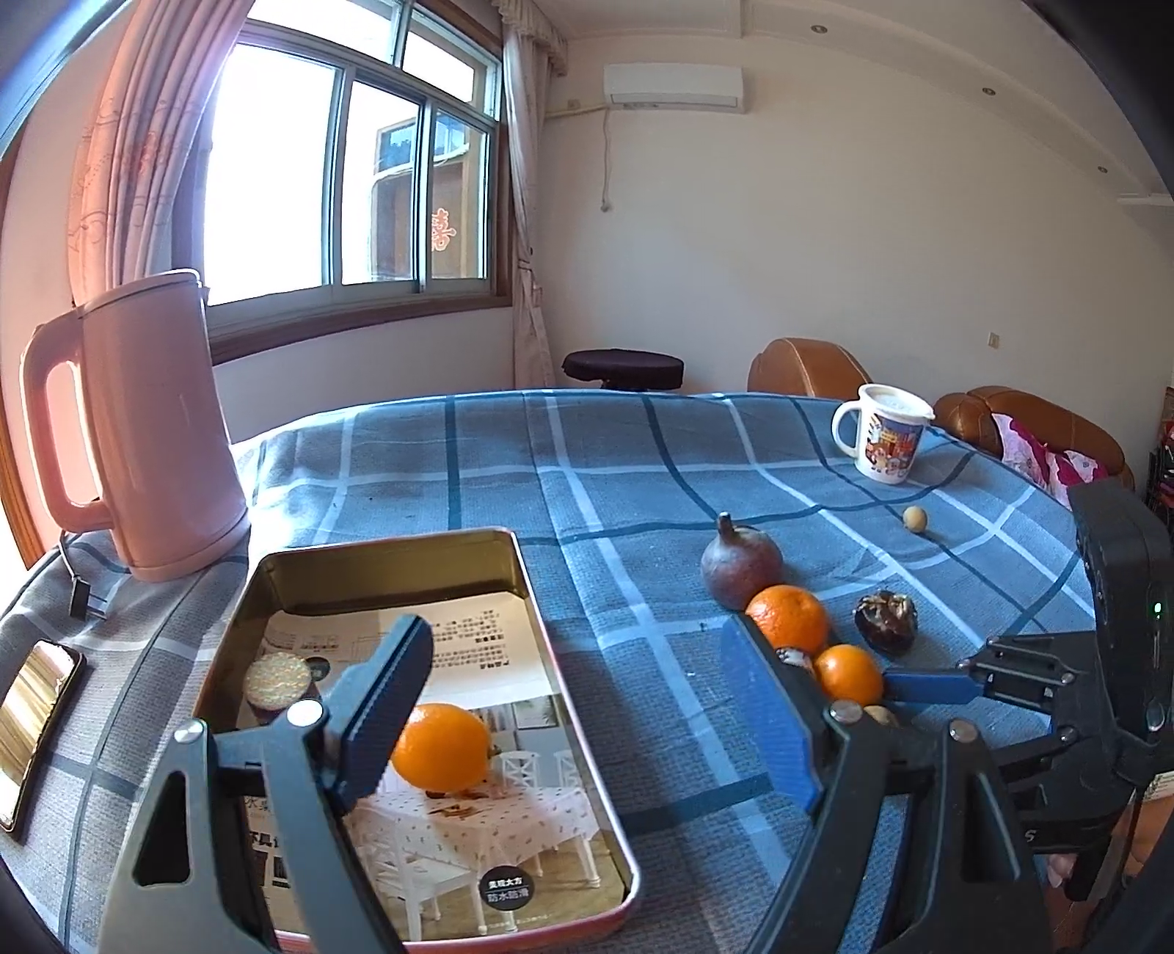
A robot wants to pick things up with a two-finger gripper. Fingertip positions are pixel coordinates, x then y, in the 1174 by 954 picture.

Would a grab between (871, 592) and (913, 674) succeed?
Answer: Yes

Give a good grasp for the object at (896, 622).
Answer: [[848, 644], [920, 616]]

